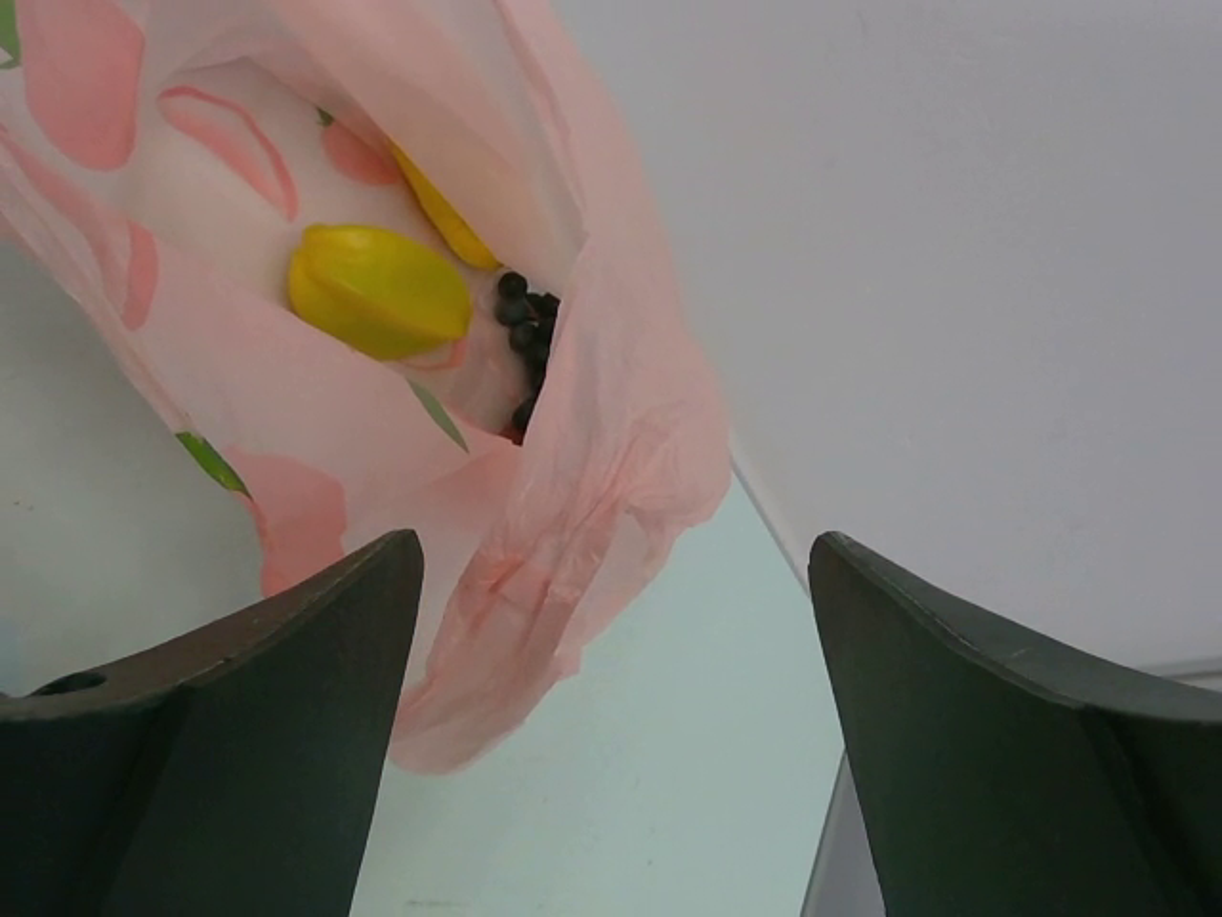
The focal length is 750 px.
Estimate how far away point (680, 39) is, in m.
0.495
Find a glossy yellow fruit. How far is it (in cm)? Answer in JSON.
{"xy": [367, 285], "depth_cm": 33.6}
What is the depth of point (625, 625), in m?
0.464
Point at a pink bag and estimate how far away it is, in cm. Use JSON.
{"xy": [172, 161], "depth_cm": 33.1}
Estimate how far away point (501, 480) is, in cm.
31.6
